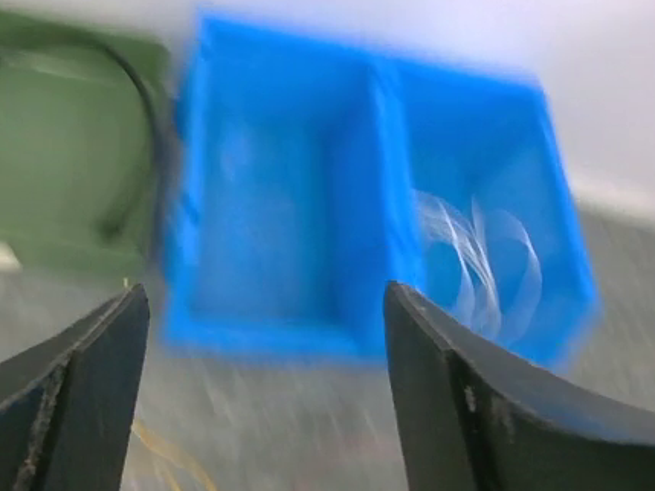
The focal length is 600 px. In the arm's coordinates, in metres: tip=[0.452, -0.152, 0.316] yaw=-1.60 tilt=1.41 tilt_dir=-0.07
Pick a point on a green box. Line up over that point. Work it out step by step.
Green box: pixel (20, 148)
Going straight down, the gripper lands at: (142, 467)
Offset right in the image ≈ -0.122 m
Offset up in the image ≈ 0.232 m
Image right, in the arm's axes = (cos(yaw), sin(yaw)) = (cos(-1.60), sin(-1.60)) = (-0.029, -1.000)
Image up, in the arm's axes = (-sin(yaw), cos(yaw)) = (1.000, -0.029)
Move = offset right × image right + offset up × image up = -0.122 × (-0.029, -1.000) + 0.232 × (1.000, -0.029) = (0.236, 0.115) m
Goal = tip + move = (0.452, -0.152) + (0.236, 0.115) = (0.688, -0.037) m
Distance to move = √(0.236² + 0.115²) = 0.263 m
Lined up to begin with (within 0.02 m)? 0.263 ≥ 0.02, so no
